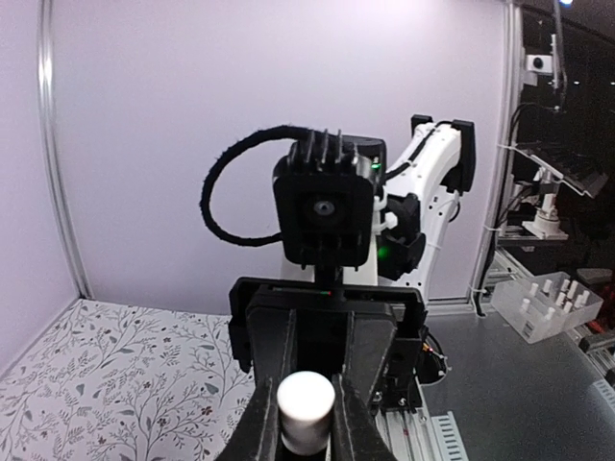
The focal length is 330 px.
Order pixel (332, 325) and pixel (585, 217) by distance to the camera: which is closest?
Answer: pixel (332, 325)
Order pixel (310, 230) and pixel (26, 280) by distance to the camera: which is closest?
Answer: pixel (310, 230)
Order pixel (459, 85) and pixel (551, 418) by distance to the camera: which is closest?
Answer: pixel (551, 418)
From the camera's point of view, is pixel (193, 365) more than 0.2 m away?
Answer: yep
How distant is pixel (459, 85) from pixel (193, 365)?
Answer: roughly 0.741 m
